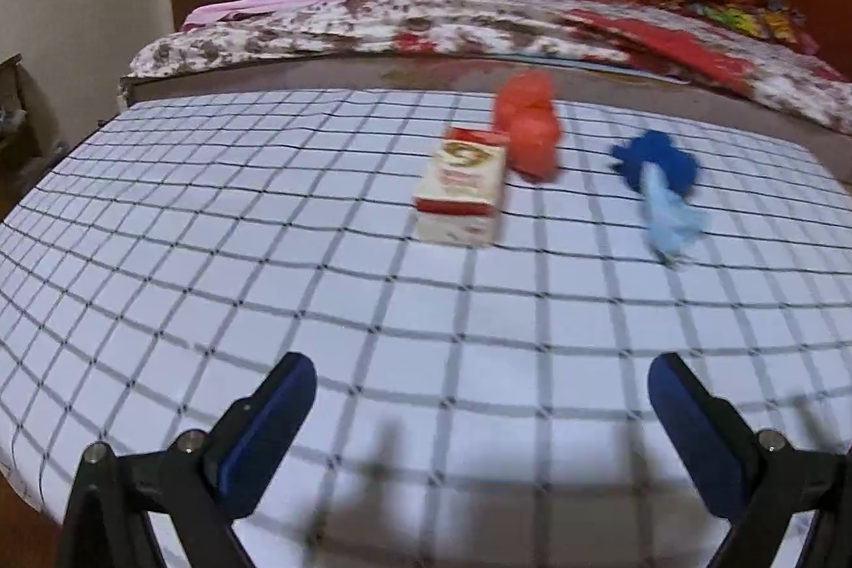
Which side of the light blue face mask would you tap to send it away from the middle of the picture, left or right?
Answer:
left
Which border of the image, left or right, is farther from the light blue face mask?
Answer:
left
